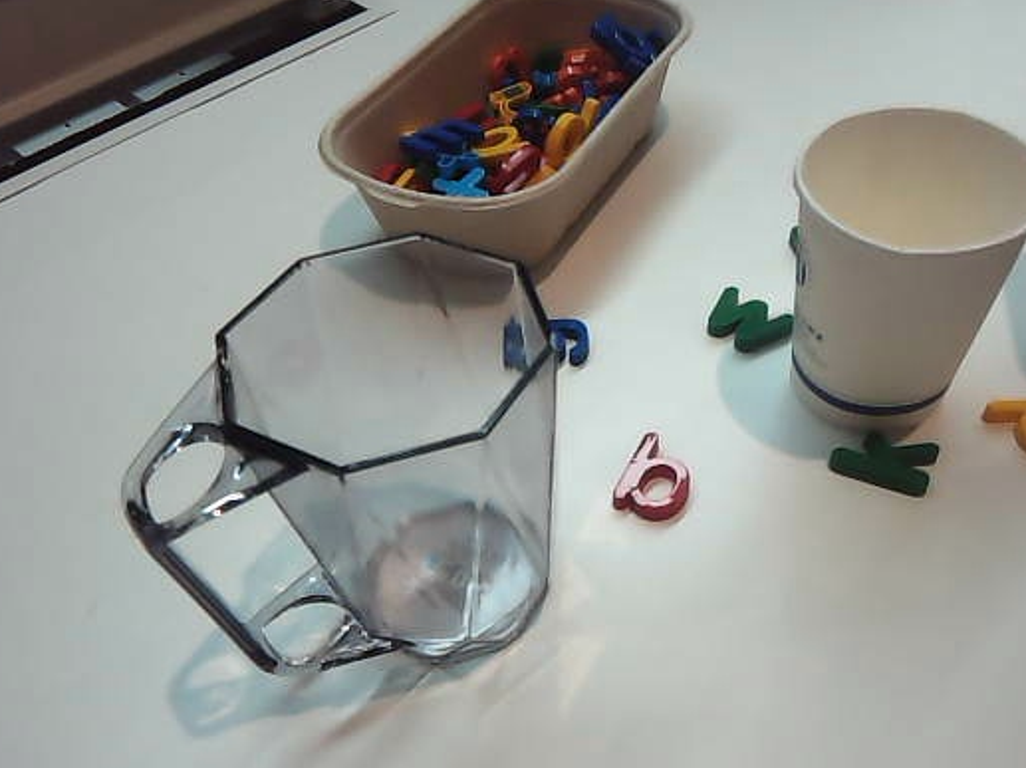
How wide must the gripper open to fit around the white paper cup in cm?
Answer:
6.4
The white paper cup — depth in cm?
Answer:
29.9
